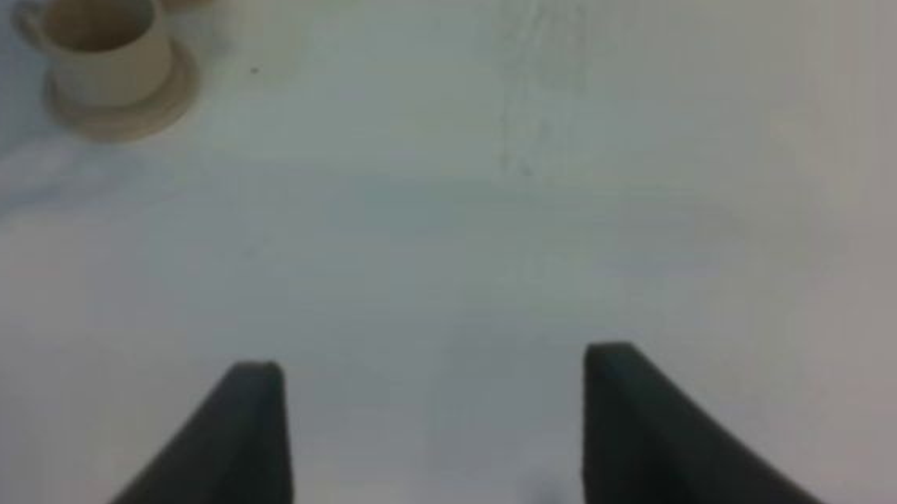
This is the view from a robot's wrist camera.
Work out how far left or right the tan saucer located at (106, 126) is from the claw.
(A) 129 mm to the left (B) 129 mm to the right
A

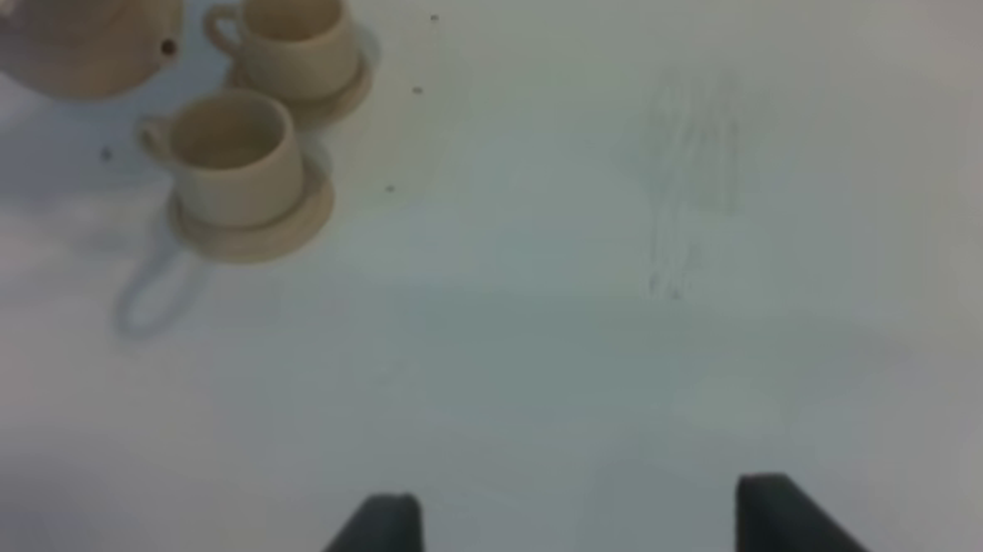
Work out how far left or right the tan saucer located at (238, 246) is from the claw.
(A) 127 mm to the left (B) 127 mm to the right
A

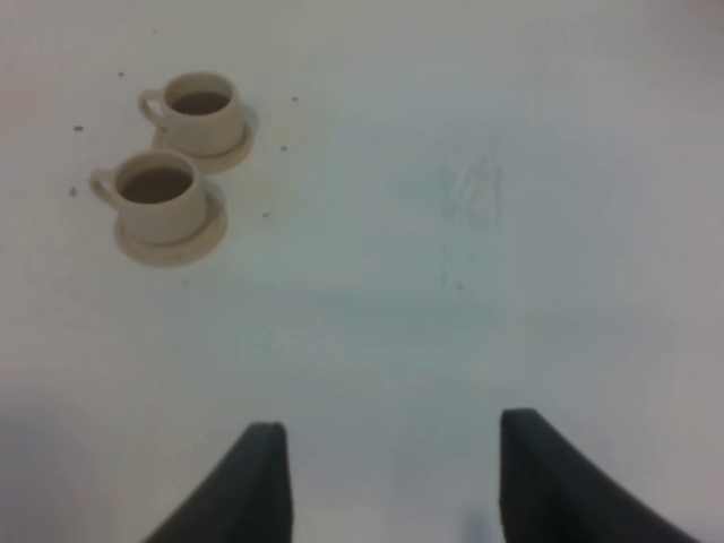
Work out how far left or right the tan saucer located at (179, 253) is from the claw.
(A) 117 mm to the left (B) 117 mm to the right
A

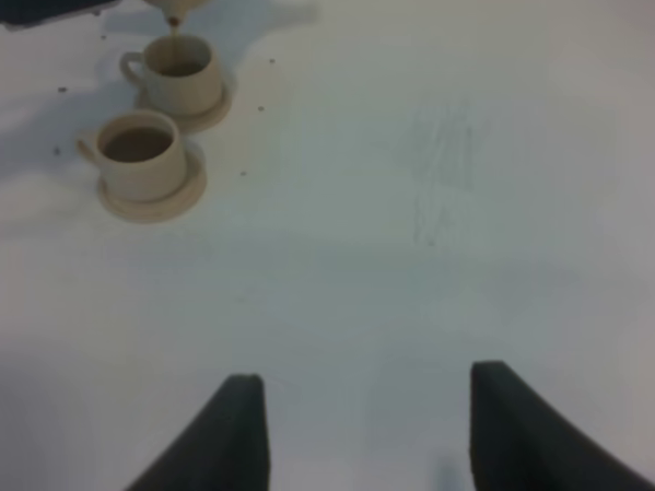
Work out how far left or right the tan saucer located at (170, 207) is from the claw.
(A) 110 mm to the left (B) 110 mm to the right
A

